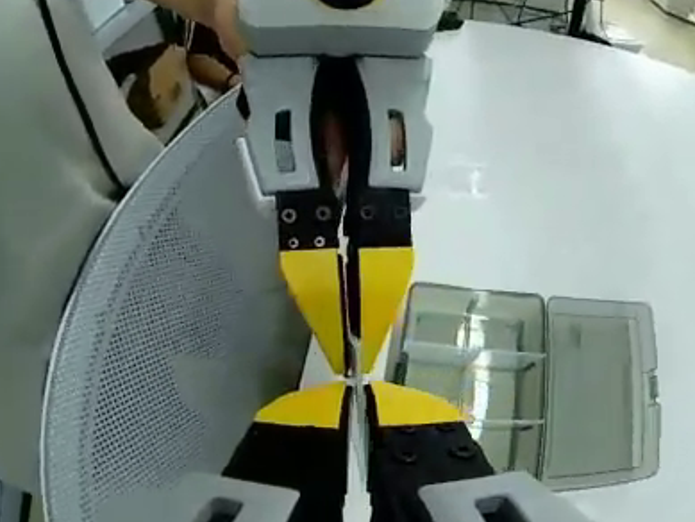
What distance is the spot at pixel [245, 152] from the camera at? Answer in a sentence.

The distance between the lens and the spot at pixel [245, 152] is 13.5 cm.

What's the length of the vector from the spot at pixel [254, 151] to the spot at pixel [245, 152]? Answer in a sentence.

The distance separating the spot at pixel [254, 151] and the spot at pixel [245, 152] is roughly 0.5 cm.

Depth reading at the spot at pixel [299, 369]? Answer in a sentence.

The estimated depth of the spot at pixel [299, 369] from the camera is 34.9 cm.

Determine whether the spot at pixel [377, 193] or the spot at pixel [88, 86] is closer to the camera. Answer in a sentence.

Comparing how far the spot at pixel [377, 193] and the spot at pixel [88, 86] are from the camera, the nearer is the spot at pixel [377, 193].

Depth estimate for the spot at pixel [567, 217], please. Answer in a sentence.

Relative to the camera, the spot at pixel [567, 217] sits at a depth of 37.7 cm.

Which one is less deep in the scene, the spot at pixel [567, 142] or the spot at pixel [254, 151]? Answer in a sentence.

The spot at pixel [567, 142] and the spot at pixel [254, 151] differ in depth, and the closer of them is the spot at pixel [254, 151].

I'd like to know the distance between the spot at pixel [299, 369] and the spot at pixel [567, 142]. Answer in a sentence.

The 3D distance between the spot at pixel [299, 369] and the spot at pixel [567, 142] comes to 44.3 cm.

